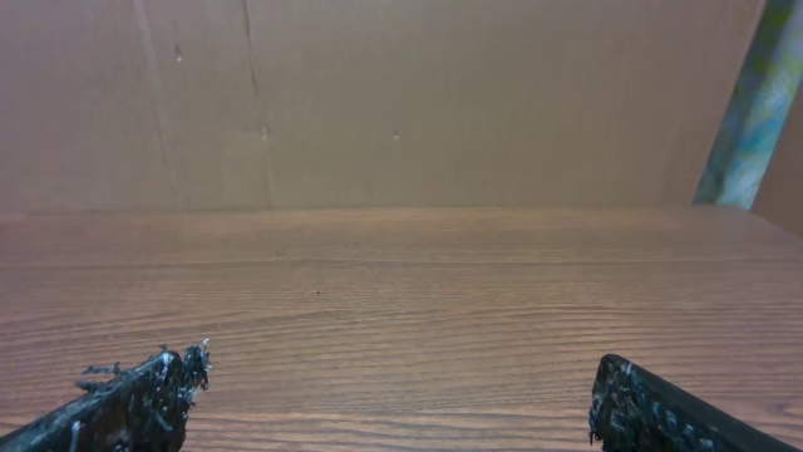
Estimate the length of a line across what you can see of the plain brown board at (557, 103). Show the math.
Physical span ~ 66.6 cm
Edges: (261, 103), (725, 103)
Span in the image = 725 - 261 = 464 px
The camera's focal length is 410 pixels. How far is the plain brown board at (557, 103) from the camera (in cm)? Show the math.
Depth = focal length * physical span / span in the image = 410 * 66.6 / 464 = 58.8 cm
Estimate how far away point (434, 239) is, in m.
0.55
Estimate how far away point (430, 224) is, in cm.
58.5
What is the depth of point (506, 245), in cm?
53.1
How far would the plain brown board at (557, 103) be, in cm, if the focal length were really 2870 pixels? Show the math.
Depth = focal length * physical span / span in the image = 2870 * 66.6 / 464 = 411.9 cm
